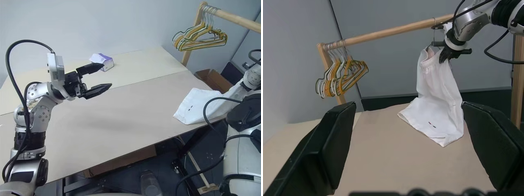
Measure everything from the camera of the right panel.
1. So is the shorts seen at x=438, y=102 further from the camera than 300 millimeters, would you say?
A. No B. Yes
B
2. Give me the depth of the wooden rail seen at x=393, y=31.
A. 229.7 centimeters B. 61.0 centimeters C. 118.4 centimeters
B
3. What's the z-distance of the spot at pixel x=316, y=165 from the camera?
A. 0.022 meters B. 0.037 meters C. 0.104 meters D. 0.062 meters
D
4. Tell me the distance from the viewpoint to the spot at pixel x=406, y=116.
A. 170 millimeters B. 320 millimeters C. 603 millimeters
C
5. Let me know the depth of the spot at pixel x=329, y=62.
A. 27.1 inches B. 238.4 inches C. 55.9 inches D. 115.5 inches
A
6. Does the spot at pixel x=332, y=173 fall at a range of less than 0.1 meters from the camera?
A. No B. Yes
B
